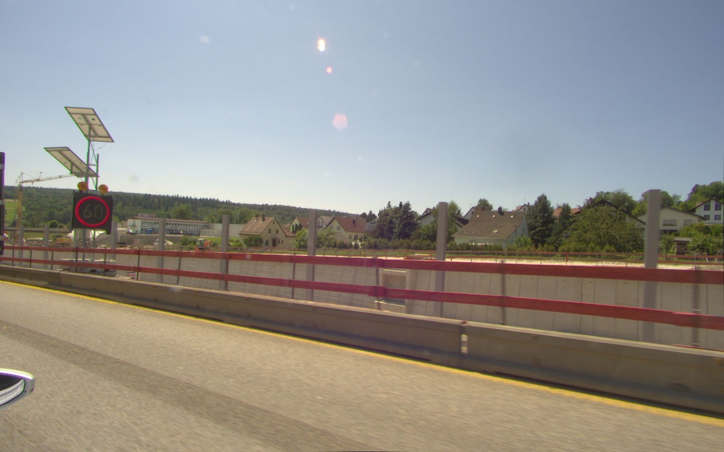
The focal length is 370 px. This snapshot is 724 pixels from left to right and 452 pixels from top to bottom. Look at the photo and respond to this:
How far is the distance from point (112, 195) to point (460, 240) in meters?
56.5

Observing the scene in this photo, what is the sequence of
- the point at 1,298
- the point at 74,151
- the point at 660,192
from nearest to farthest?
the point at 660,192, the point at 1,298, the point at 74,151

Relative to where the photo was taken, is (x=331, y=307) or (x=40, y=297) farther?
(x=331, y=307)

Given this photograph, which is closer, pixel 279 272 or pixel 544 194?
pixel 279 272

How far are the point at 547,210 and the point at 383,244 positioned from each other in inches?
1334

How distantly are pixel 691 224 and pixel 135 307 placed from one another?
326 feet

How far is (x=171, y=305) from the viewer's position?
7596 millimetres

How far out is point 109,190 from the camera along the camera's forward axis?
15.6 meters

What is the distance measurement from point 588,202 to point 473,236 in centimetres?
2109

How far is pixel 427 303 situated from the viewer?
33291 millimetres

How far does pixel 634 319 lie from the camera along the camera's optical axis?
25.6m

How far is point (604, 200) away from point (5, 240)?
269 ft

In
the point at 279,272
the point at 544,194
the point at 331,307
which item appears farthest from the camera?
the point at 544,194

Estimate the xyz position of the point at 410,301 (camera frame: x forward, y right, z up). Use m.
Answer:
(34.11, 4.47, -6.10)

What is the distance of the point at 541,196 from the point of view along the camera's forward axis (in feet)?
237

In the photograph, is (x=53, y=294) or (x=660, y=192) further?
(x=53, y=294)

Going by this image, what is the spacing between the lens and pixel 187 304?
743cm

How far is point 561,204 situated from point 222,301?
233 ft

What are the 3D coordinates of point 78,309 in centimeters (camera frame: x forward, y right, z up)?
(785, -602, -155)

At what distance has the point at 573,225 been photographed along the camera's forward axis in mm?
56012

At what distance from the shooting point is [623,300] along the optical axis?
26.1 meters

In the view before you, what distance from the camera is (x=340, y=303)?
3816 centimetres

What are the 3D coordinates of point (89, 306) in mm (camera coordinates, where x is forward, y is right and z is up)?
(8114, -5988, -1555)
